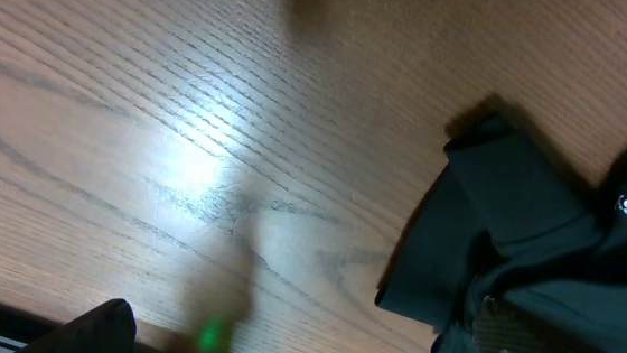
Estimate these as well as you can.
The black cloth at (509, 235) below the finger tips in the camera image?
No.
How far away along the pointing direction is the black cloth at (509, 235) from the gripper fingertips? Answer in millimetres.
~99 millimetres.
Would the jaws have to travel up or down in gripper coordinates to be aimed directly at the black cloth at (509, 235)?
Down.
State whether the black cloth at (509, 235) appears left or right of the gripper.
Right.
